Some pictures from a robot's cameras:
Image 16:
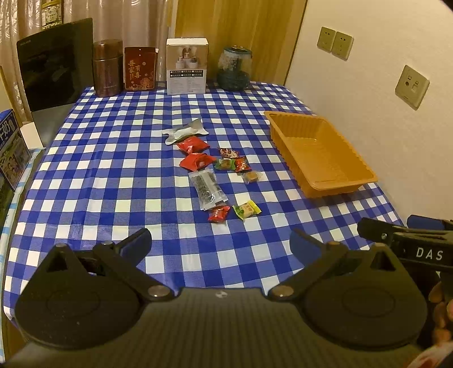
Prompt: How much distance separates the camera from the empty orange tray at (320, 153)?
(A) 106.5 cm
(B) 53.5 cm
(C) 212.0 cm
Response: (B)

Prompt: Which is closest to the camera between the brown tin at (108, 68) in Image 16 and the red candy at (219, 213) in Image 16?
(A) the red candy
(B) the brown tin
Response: (A)

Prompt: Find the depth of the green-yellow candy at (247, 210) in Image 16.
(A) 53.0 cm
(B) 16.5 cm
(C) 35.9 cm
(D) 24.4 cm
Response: (C)

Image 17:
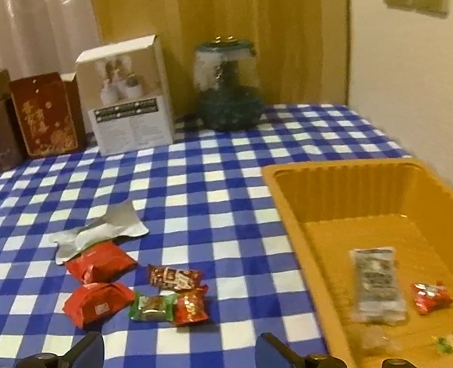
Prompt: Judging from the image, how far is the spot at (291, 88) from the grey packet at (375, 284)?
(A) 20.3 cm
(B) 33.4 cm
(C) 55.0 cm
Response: (C)

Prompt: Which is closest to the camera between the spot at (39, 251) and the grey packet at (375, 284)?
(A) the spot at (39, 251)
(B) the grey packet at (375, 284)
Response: (B)

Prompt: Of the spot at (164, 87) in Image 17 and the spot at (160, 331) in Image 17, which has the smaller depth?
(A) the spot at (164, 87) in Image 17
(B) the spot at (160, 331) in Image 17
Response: (B)

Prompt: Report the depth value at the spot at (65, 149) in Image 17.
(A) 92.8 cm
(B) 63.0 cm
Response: (B)

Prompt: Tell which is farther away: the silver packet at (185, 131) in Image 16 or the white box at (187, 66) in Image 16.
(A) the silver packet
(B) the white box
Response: (B)

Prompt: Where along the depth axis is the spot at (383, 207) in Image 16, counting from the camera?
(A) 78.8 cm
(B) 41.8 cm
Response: (B)

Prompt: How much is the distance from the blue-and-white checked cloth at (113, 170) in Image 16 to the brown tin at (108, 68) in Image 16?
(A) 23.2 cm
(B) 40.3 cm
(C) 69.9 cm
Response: (B)

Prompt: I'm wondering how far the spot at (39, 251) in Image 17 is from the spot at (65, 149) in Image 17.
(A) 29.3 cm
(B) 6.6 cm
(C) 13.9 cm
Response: (A)

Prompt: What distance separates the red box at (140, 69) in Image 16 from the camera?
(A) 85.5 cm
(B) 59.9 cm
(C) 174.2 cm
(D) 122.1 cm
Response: (B)

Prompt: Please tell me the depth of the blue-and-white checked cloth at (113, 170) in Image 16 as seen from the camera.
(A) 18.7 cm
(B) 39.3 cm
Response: (B)

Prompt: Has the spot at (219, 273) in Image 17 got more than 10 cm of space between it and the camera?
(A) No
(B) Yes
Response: (B)

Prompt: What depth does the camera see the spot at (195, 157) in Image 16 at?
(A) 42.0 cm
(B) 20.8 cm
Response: (A)

